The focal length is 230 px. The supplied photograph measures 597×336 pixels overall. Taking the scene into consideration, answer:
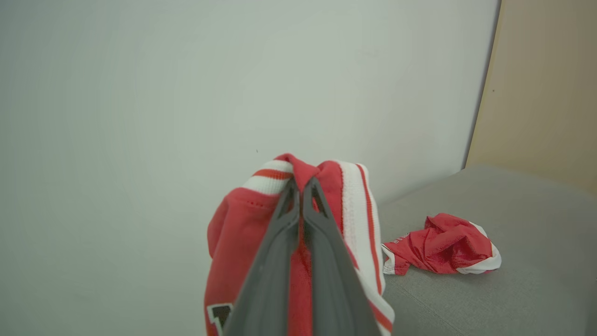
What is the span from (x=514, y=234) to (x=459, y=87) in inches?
33.15

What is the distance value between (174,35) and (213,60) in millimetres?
80

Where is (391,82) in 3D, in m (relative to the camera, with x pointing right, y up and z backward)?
(0.333, 0.345, -0.808)

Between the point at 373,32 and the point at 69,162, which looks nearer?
the point at 69,162

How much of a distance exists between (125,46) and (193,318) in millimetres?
650

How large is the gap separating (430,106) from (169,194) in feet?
3.533

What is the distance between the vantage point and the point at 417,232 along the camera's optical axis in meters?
0.603

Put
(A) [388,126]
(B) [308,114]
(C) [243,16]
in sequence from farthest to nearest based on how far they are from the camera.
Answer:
(A) [388,126]
(B) [308,114]
(C) [243,16]

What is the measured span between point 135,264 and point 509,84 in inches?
65.10

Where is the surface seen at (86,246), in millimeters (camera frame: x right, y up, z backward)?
(-410, -131, -419)

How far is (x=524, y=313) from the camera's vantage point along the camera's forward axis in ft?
1.343

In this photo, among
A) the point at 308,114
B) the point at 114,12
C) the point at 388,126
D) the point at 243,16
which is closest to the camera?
the point at 114,12

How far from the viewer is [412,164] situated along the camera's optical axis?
1056 mm

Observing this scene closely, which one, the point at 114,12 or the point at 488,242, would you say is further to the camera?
the point at 488,242

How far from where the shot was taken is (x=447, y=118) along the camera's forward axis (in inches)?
45.30

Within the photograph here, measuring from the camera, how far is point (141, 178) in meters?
0.448

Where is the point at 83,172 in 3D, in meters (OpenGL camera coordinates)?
(-0.386, 0.011, -0.390)

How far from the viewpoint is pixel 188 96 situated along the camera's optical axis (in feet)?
1.508

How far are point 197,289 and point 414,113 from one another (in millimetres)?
1010

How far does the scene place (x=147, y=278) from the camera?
50.3cm

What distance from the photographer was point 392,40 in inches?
29.75

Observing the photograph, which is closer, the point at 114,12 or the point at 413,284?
the point at 114,12

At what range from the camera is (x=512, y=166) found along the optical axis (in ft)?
3.721
